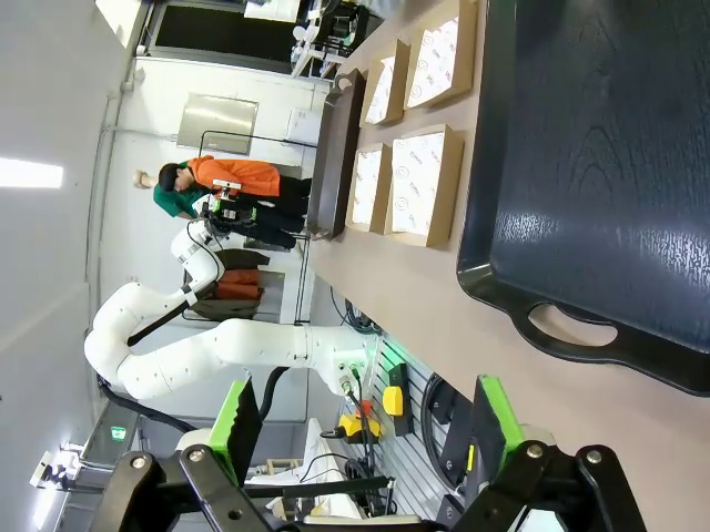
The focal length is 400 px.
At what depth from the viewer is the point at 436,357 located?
0.46m

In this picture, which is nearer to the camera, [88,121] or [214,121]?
[88,121]

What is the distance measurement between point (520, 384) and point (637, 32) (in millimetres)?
306

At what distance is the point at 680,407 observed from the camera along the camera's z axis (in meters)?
0.18

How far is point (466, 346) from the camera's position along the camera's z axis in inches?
16.14

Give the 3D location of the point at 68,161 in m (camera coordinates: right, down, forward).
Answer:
(-2.380, -0.941, 2.634)

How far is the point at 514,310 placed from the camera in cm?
30.7

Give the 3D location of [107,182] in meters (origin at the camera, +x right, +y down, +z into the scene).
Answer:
(-2.650, -0.987, 3.639)

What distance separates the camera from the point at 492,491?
0.08m

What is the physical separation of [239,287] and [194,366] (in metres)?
3.31

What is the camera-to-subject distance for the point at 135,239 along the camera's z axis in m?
3.87

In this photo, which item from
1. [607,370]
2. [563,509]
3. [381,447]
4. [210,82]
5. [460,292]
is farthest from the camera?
[210,82]

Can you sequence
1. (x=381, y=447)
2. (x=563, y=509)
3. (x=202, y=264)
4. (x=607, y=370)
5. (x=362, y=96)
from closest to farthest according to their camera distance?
1. (x=563, y=509)
2. (x=607, y=370)
3. (x=362, y=96)
4. (x=381, y=447)
5. (x=202, y=264)

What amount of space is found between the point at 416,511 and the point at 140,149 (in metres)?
4.24

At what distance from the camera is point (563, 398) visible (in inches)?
10.83

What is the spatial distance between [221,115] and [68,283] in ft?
7.56

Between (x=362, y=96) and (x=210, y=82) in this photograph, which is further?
(x=210, y=82)

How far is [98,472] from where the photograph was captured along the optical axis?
3.00 meters

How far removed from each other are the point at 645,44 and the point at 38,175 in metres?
3.20

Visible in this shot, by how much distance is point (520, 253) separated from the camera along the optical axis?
1.098ft

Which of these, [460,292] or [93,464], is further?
[93,464]

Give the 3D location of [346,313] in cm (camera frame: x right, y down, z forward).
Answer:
(-2.4, 10.0, 105.0)

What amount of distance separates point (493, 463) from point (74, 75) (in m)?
3.55
